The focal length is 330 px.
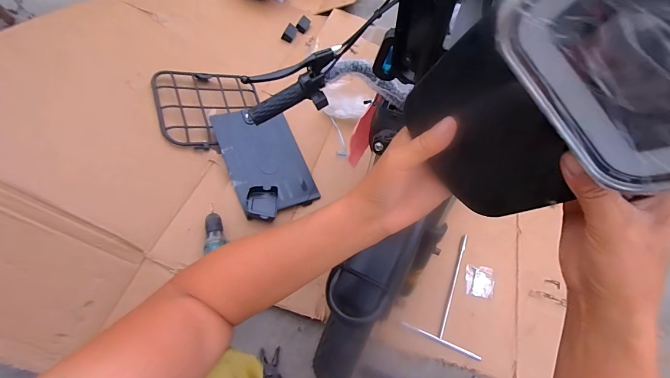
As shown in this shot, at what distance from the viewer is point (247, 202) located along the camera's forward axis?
2.864 feet

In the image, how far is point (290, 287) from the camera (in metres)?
0.352

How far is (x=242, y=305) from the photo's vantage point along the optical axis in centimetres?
34.1

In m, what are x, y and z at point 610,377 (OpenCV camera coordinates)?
(0.202, 0.138, 0.243)

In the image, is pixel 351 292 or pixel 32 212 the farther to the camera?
pixel 32 212

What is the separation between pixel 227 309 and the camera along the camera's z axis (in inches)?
13.35

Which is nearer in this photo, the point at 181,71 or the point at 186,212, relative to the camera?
the point at 186,212

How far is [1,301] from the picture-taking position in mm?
654

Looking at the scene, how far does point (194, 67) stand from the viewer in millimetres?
1059

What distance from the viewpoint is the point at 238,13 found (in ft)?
4.535

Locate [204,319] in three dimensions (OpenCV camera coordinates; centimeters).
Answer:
(-12.8, 12.7, 32.4)

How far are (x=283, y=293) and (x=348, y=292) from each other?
15.4 cm

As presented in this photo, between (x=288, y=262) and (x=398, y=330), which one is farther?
(x=398, y=330)

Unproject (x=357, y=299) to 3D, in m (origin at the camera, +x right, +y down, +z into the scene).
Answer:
(0.033, 0.160, 0.483)

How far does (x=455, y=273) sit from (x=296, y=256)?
2.096 ft

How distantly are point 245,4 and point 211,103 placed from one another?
680mm

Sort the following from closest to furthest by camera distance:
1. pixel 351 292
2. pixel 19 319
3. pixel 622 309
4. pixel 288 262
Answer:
pixel 622 309, pixel 288 262, pixel 351 292, pixel 19 319

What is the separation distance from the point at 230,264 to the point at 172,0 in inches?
52.66

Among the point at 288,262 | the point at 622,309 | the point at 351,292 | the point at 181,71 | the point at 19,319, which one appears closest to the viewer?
the point at 622,309

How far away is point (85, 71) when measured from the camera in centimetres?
83.6

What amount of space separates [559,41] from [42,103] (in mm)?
991

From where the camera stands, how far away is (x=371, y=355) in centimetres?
76.0

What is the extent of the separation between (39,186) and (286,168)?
0.561 meters
